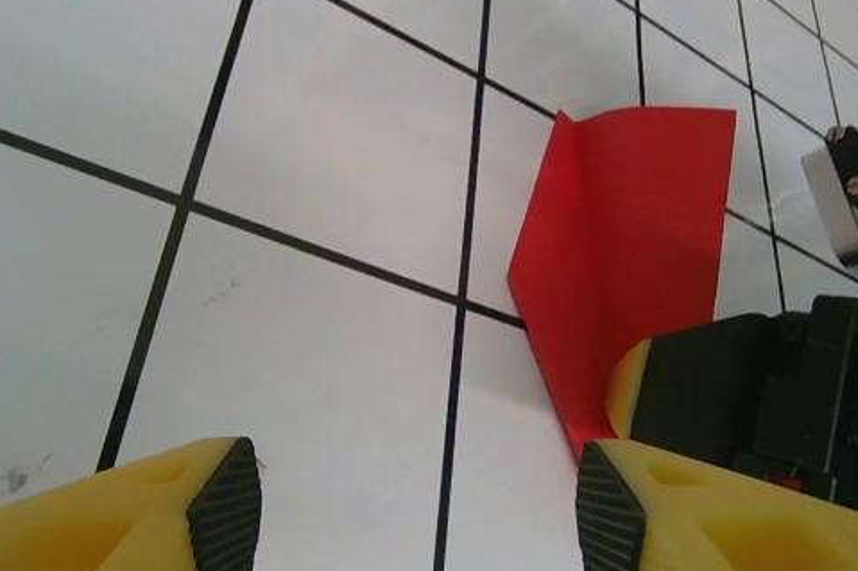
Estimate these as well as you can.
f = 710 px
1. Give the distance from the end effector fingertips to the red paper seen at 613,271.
About 204 millimetres.
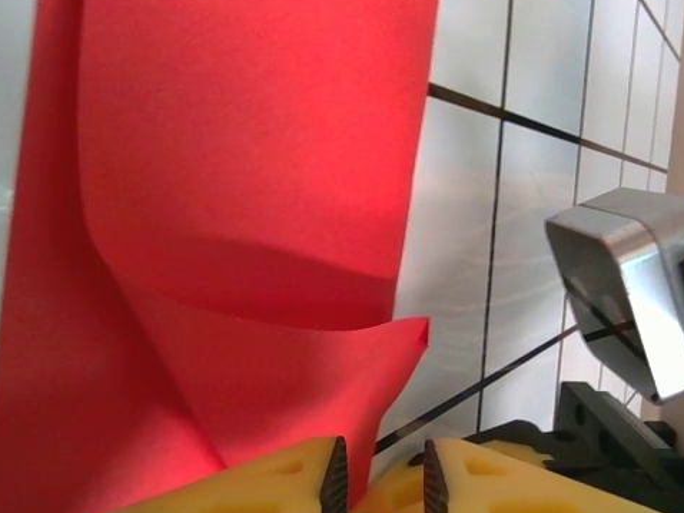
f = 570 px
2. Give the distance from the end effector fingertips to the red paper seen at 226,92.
About 70 millimetres.
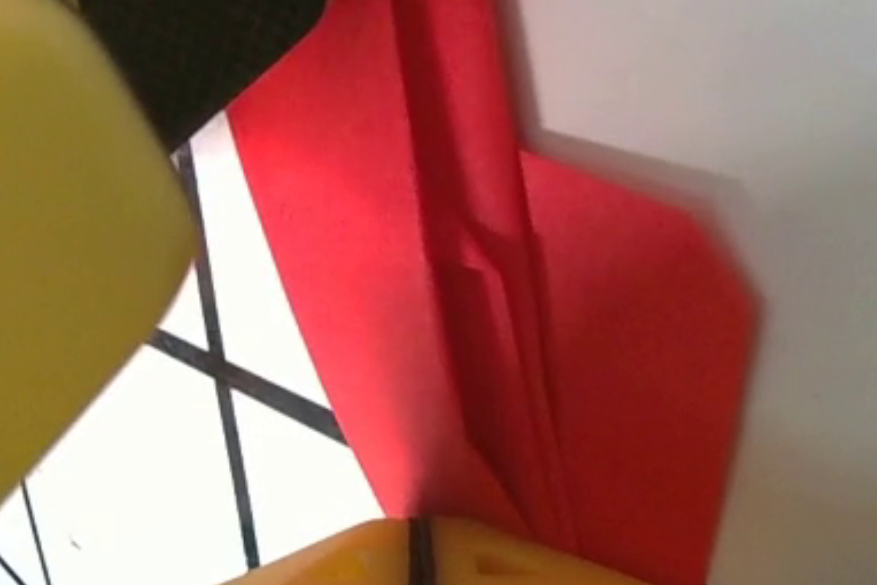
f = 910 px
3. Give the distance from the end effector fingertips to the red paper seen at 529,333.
About 33 millimetres.
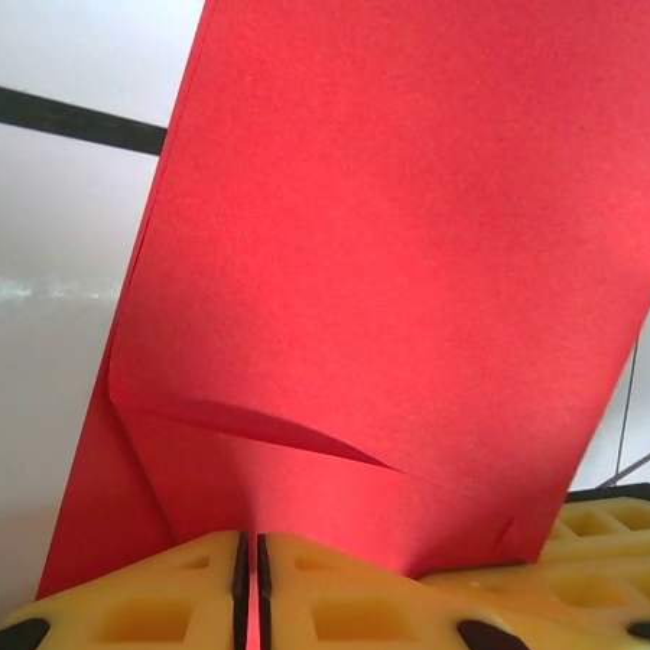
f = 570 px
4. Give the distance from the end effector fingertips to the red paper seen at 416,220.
About 63 millimetres.
